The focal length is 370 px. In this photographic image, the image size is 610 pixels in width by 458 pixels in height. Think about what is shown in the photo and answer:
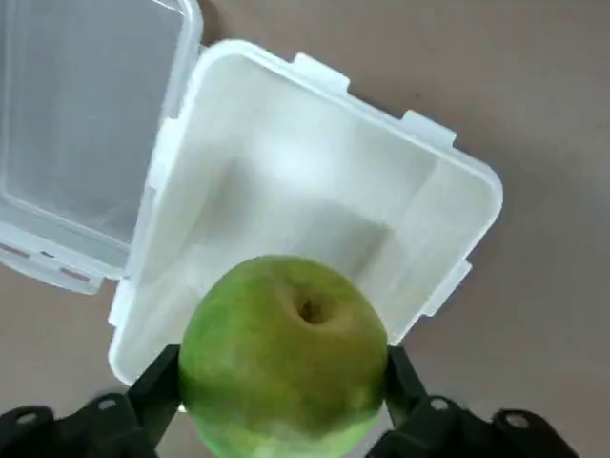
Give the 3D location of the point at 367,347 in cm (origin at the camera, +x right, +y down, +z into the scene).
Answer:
(2.1, 3.9, 12.8)

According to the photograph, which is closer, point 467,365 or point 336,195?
point 336,195

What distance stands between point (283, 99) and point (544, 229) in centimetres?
21.0

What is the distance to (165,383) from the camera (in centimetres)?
12.3

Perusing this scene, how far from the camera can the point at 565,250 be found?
27.4cm

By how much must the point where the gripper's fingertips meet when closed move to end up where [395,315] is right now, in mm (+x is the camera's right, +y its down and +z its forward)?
(59, -4, 55)

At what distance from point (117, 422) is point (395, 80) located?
0.23m

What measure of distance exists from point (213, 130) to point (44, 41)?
0.518 feet

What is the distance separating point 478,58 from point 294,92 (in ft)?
0.38

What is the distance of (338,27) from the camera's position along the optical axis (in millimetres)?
229

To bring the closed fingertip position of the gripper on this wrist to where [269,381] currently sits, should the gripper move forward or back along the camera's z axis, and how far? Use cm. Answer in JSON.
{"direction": "back", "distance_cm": 4.3}

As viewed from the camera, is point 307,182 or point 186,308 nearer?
point 307,182

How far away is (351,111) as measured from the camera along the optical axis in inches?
6.07

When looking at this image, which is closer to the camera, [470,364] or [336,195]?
[336,195]

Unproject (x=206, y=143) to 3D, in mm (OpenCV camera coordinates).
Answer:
(-54, -49, 199)

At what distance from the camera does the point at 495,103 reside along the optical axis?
0.24 meters

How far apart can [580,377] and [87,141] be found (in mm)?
454

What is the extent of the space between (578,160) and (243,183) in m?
0.23

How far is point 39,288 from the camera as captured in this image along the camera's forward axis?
13.52 inches

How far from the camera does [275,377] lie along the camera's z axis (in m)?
0.11

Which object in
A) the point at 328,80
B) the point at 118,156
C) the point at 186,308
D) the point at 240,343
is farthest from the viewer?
the point at 186,308

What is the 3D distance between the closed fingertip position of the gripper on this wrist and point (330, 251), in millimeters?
145

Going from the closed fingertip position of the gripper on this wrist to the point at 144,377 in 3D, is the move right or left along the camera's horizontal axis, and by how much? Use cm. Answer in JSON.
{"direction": "left", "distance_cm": 4.3}

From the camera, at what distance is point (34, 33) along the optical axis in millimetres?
249

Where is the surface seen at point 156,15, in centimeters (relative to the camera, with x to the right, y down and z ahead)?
(-9.6, -14.1, 23.6)

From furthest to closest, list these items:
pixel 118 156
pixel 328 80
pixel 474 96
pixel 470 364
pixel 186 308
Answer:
pixel 470 364 → pixel 186 308 → pixel 118 156 → pixel 474 96 → pixel 328 80

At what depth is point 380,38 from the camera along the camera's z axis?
229mm
